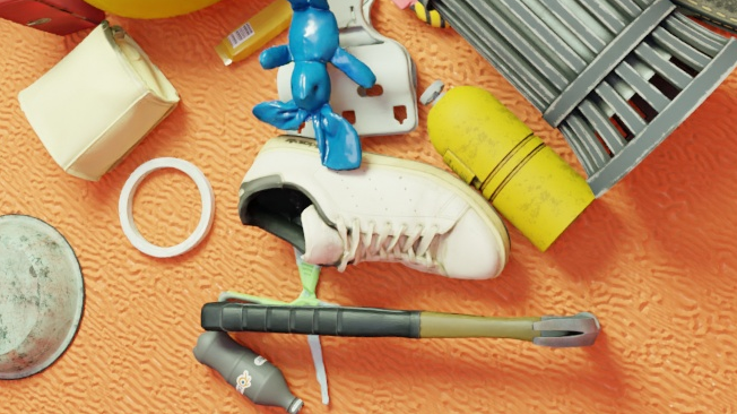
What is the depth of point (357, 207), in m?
0.83
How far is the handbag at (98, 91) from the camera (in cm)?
97.8
